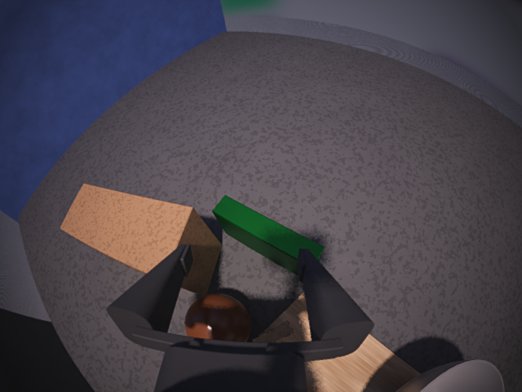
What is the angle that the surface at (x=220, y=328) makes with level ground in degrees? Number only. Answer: 22
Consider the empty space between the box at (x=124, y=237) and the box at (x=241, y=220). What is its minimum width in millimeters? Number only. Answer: 13
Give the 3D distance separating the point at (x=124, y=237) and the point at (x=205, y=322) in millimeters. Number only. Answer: 92
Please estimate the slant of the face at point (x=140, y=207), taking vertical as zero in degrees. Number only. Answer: 90
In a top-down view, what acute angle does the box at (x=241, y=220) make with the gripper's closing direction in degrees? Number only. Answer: 32
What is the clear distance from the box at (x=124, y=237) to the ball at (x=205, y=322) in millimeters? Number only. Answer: 7
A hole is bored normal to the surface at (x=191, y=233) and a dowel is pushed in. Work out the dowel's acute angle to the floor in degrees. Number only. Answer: 0
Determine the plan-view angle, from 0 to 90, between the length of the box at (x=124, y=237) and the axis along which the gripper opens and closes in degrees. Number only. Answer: 13
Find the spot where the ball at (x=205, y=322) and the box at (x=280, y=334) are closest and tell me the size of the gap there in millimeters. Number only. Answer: 7
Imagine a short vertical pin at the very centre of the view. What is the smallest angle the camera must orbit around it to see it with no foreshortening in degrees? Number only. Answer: 58
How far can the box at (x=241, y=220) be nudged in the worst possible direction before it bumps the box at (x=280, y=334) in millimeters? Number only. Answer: 44
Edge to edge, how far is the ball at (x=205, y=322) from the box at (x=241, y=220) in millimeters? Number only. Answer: 51
